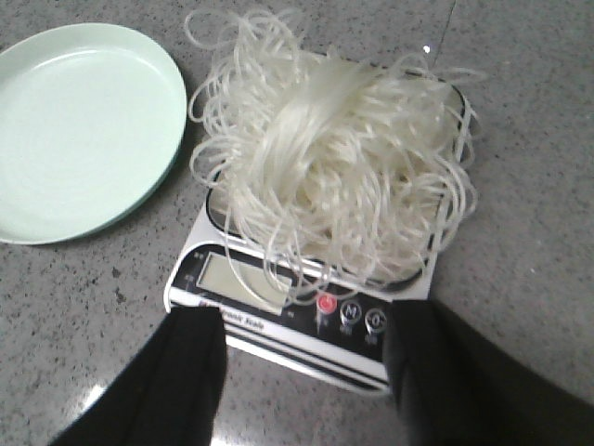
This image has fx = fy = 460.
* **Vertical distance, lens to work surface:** 285 mm
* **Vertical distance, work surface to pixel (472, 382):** 198 mm
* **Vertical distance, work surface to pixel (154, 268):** 0 mm
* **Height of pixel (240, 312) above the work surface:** 21 mm
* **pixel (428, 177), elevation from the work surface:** 46 mm
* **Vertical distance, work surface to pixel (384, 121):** 87 mm
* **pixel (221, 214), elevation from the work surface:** 35 mm
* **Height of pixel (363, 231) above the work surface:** 37 mm
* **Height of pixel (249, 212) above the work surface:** 48 mm
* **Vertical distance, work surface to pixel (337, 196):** 58 mm
